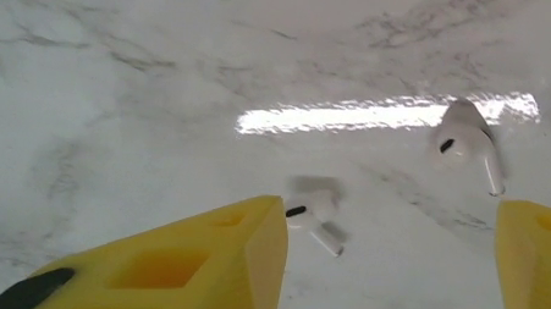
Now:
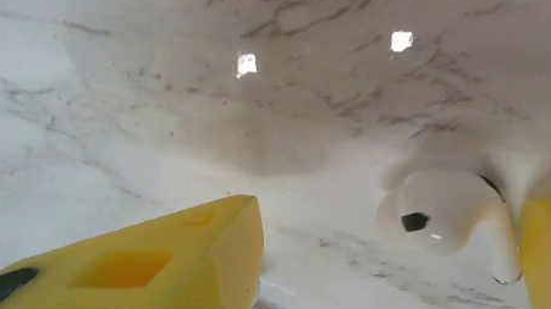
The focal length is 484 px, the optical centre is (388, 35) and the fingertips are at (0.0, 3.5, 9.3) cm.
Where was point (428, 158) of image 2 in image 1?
[453, 118]
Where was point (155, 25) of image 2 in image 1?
[324, 36]
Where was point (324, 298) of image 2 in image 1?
[375, 222]
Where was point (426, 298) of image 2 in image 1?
[440, 221]
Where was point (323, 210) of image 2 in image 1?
[389, 154]
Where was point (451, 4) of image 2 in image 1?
[476, 38]
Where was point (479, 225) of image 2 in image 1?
[479, 156]
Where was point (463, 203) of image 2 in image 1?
[471, 142]
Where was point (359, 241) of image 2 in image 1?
[406, 176]
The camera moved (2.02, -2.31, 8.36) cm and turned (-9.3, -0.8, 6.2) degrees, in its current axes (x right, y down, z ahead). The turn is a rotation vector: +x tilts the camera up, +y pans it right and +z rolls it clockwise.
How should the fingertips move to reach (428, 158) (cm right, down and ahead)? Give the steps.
Match in image 1: (453, 118)
Lens distortion: small
With the camera's turn undone = (453, 118) rotated by (9.3, 0.8, -6.2) degrees = (463, 31)
Parallax in y = 31 − 158 = -127 px
Pixels from centre = 31 − 35 = -4 px
Depth = (focal length × move down − pixels from centre × move ahead) / parallax = (484 × (-2.31) − (-4) × 8.36) / (-127) = (-1118.04 − (-33.44)) / (-127) = -1084.6 / (-127) = 8.5 cm
Right of the camera = (x − centre x) × depth / focal length = (428 − 388) × 8.5 / 484 = 0.7 cm
Down from the camera = (y − centre y) × depth / focal length = (158 − 35) × 8.5 / 484 = 2.2 cm
From the fingertips = (right, down, depth) − fingertips = (0.7, 2.2, 8.5) − (0.0, 3.5, 9.3) = (0.7, -1.3, -0.8) cm
If I closed now, would that point be between the fingertips? maybe
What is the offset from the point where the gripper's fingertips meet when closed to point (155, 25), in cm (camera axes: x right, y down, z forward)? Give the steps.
Match in image 1: (324, 36)
Lens distortion: small
With the camera's turn undone = (324, 36) rotated by (9.3, 0.8, -6.2) degrees = (326, -36)
Parallax in x = 326 − 155 = 171 px
Pixels from centre = 326 − 388 = -62 px
Depth = (focal length × move right − pixels from centre × move ahead) / parallax = (484 × 2.02 − (-62) × 8.36) / 171 = (977.68 − (-518.32)) / 171 = 1496 / 171 = 8.7 cm
Right of the camera = (x − centre x) × depth / focal length = (155 − 388) × 8.7 / 484 = -4.2 cm
Down from the camera = (y − centre y) × depth / focal length = (25 − 35) × 8.7 / 484 = -0.2 cm
From the fingertips = (right, down, depth) − fingertips = (-4.2, -0.2, 8.7) − (0.0, 3.5, 9.3) = (-4.2, -3.7, -0.6) cm
If I closed now, would that point be between the fingertips? no
